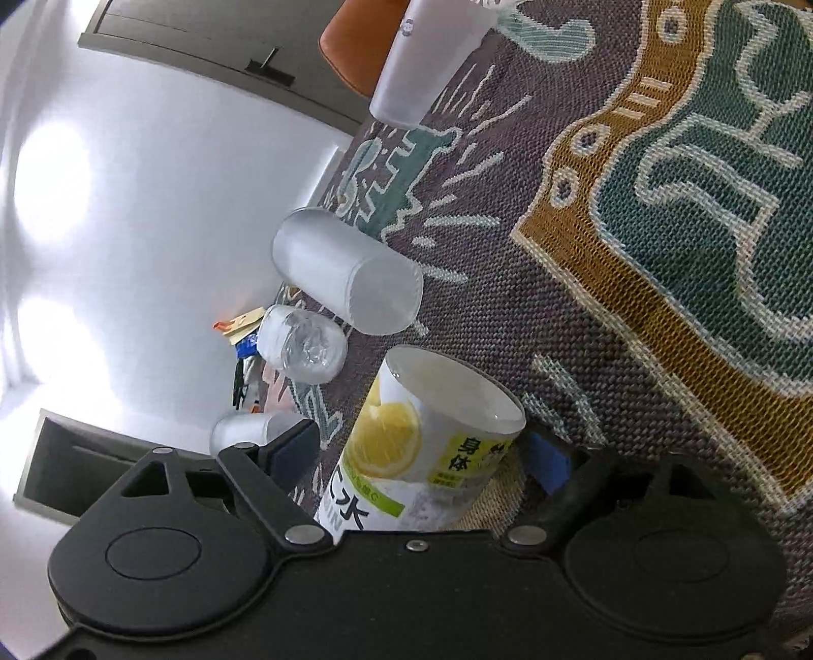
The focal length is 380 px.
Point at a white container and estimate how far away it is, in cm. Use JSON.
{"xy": [362, 280], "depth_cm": 22.2}
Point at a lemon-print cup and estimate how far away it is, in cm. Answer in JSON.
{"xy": [433, 431], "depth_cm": 11.1}
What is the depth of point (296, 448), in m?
0.119
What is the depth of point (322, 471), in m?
0.307
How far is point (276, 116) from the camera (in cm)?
138.9
